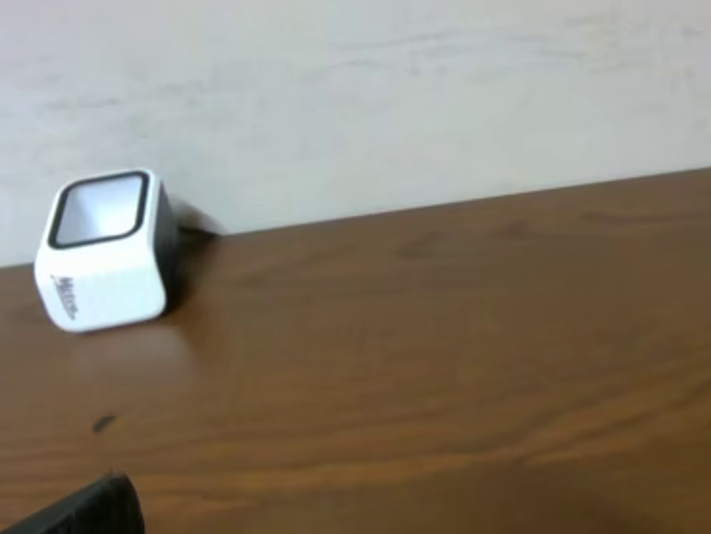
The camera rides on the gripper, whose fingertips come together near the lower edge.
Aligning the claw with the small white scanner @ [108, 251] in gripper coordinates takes 25.1 cm to the left and 8.9 cm down.
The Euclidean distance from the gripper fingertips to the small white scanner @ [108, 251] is 44.9 cm.
